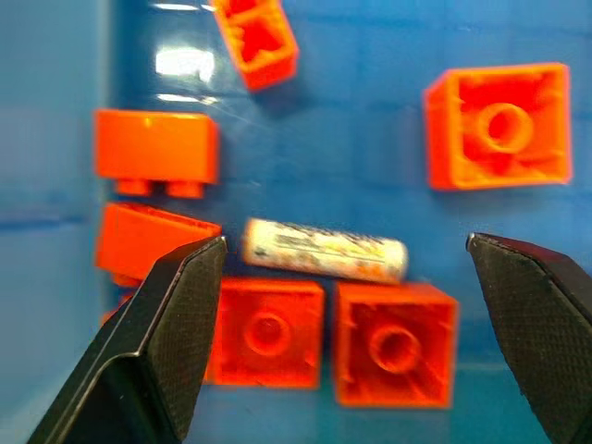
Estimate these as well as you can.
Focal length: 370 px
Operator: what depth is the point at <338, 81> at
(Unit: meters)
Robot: 0.130 m
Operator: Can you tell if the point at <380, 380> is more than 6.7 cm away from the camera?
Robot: Yes
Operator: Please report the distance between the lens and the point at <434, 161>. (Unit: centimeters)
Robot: 12.7 cm
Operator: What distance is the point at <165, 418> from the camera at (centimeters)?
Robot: 6.4 cm
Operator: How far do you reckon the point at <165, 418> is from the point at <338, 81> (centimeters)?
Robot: 11.5 cm
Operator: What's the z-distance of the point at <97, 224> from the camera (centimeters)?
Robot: 12.2 cm
